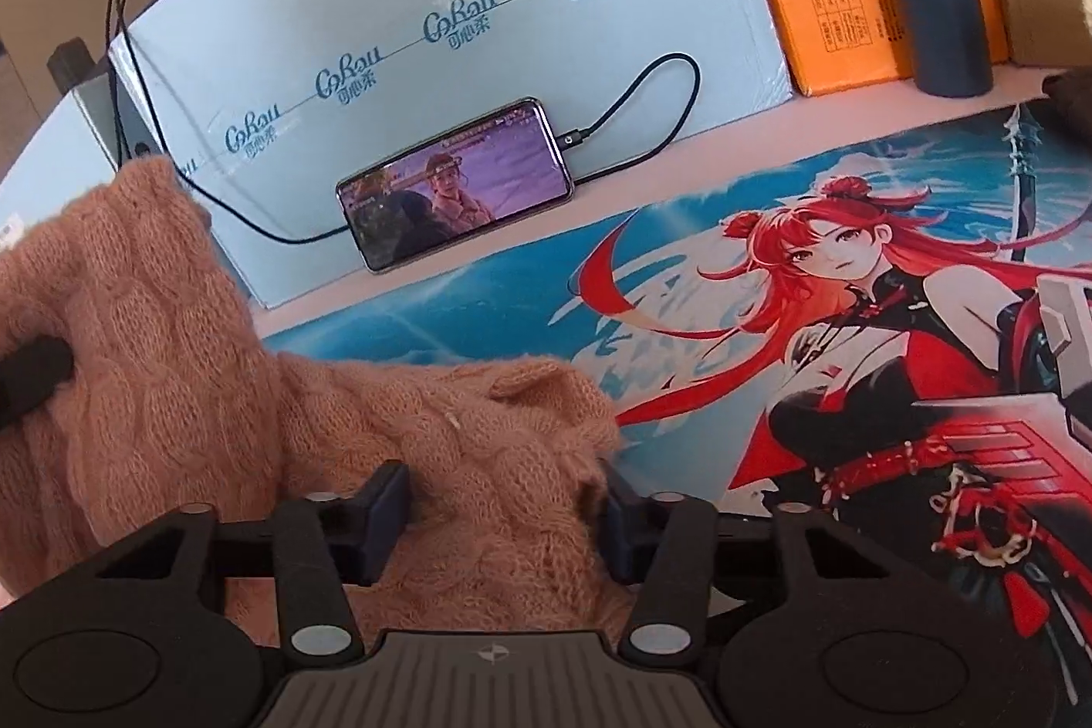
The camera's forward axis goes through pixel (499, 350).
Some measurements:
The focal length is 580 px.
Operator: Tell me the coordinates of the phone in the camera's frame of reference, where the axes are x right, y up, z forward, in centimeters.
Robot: (0.3, 11.0, 37.7)
